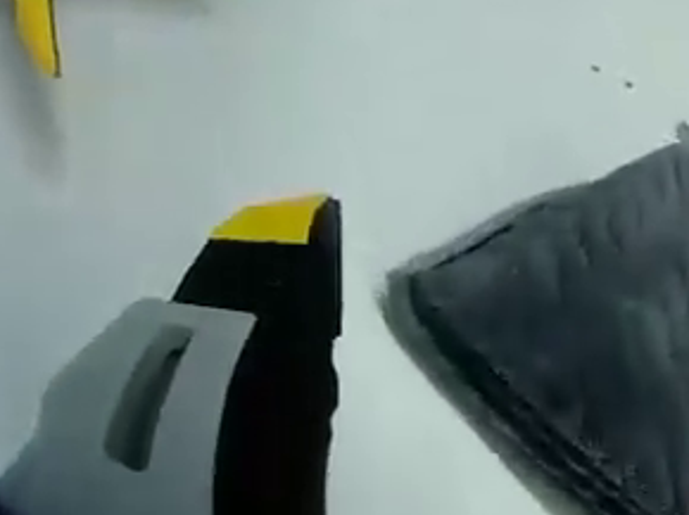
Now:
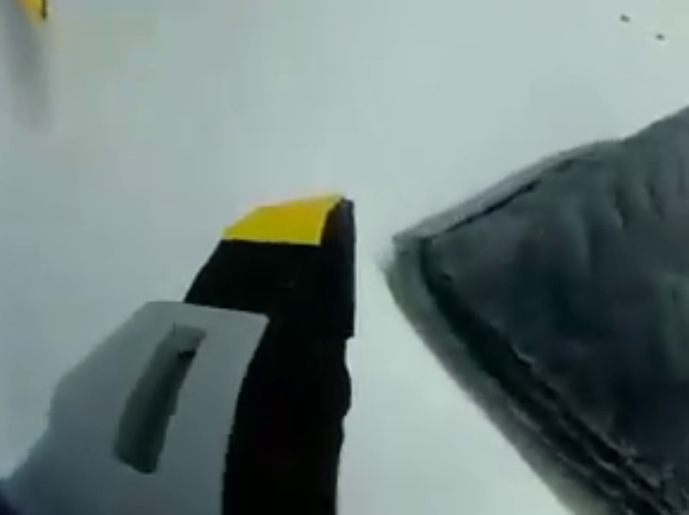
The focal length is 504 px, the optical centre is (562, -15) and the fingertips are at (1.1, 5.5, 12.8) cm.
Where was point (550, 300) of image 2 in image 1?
[524, 326]
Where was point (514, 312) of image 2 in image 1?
[493, 337]
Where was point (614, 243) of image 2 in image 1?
[579, 278]
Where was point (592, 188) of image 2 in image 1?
[560, 229]
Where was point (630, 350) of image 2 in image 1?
[595, 367]
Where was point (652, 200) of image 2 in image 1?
[611, 236]
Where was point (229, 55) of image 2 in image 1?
[226, 111]
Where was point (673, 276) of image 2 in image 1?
[632, 303]
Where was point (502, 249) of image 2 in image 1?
[482, 283]
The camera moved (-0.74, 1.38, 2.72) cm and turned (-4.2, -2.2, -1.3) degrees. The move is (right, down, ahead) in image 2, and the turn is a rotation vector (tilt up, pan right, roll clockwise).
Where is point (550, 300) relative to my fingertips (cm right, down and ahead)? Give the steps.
Same point in image 1: (524, 326)
Lens distortion: too large to triangulate
Depth ≈ 14.7 cm
Right of the camera ≈ -0.4 cm
Down from the camera ≈ 10.7 cm
From the fingertips = (right, down, depth) - fingertips = (-0.4, 10.7, 14.7) - (1.1, 5.5, 12.8) = (-1.5, 5.2, 1.9) cm
If I closed now, would that point be between the fingertips? no
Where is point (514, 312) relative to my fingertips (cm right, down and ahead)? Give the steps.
Same point in image 1: (493, 337)
Lens distortion: too large to triangulate
Depth ≈ 14.3 cm
Right of the camera ≈ -1.6 cm
Down from the camera ≈ 11.0 cm
From the fingertips = (right, down, depth) - fingertips = (-1.6, 11.0, 14.3) - (1.1, 5.5, 12.8) = (-2.7, 5.5, 1.5) cm
If I closed now, would that point be between the fingertips? no
